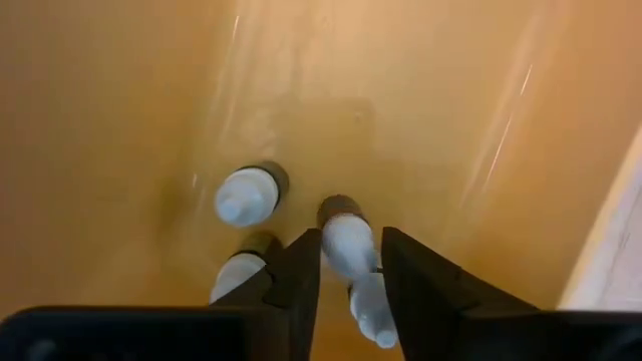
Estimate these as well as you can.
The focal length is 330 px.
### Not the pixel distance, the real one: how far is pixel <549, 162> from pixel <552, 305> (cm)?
6.3 centimeters.

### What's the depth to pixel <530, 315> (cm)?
4.1 centimeters.

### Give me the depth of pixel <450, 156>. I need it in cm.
13.0 centimeters.

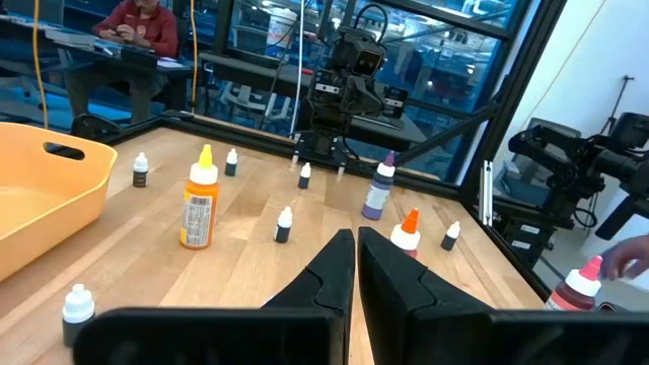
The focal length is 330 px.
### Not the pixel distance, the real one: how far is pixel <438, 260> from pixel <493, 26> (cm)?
287.4 centimeters.

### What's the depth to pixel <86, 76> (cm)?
213.5 centimeters.

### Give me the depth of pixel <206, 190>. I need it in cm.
34.8 centimeters.

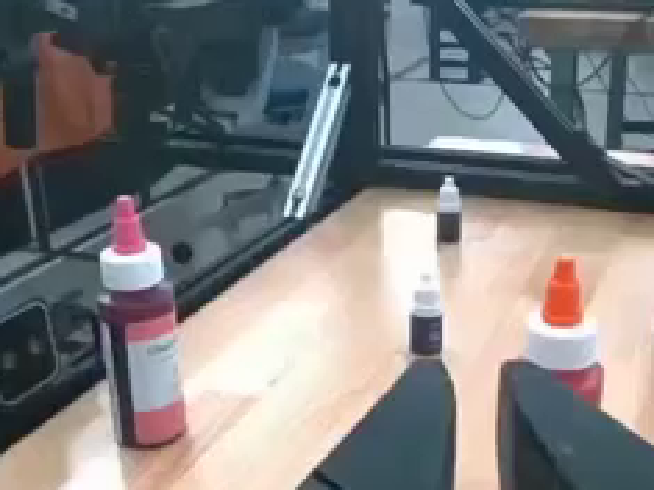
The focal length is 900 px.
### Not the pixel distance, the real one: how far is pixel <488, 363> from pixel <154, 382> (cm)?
18.4 centimeters.

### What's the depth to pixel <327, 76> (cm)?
78.9 centimeters.

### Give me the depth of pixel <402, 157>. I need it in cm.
82.9 centimeters.

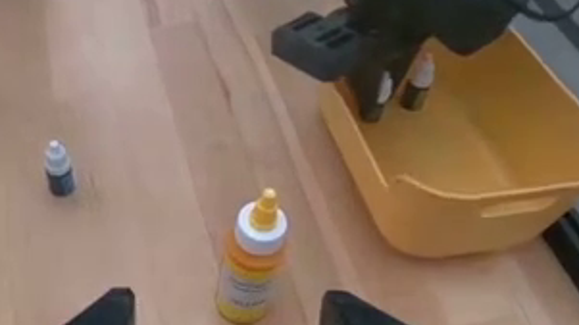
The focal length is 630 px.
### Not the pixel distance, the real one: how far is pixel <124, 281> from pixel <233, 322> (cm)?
7.9 centimeters.

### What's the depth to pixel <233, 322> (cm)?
39.7 centimeters.

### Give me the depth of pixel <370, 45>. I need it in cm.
44.4 centimeters.

